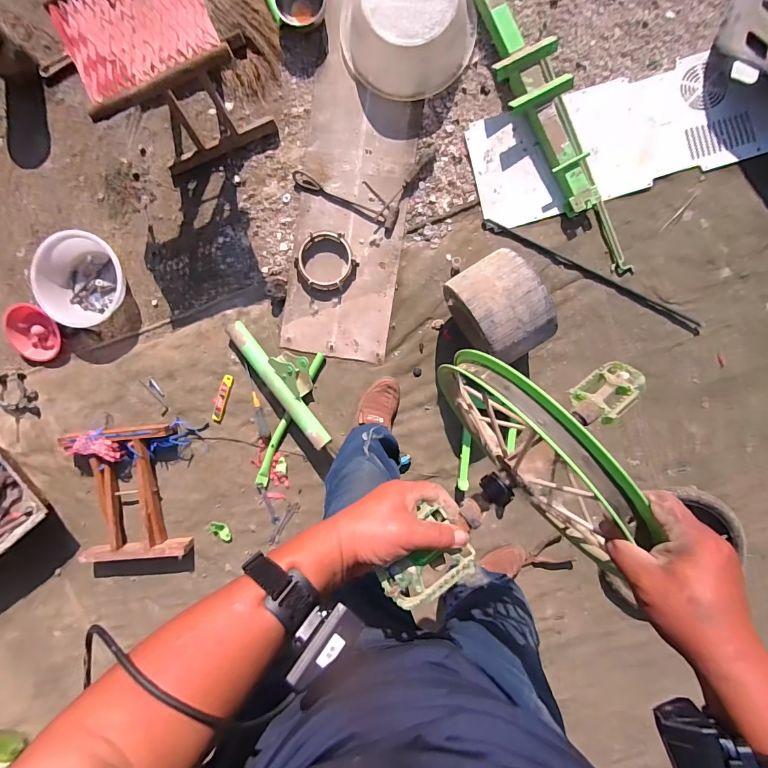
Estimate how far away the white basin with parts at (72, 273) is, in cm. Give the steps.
Opposite edges: (78, 229), (78, 329)
True size: about 27.5 cm
Size in pixels = 329 - 229 = 100 px
Focal length: about 400 px
Depth = focal length * true size / size in pixels = 400 * 27.5 / 100 = 110.0 cm
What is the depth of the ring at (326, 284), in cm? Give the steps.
Opposite edges: (326, 231), (326, 292)
True size: about 16.8 cm
Size in pixels = 292 - 231 = 61 px
Depth = focal length * true size / size in pixels = 400 * 16.8 / 61 = 110.2 cm
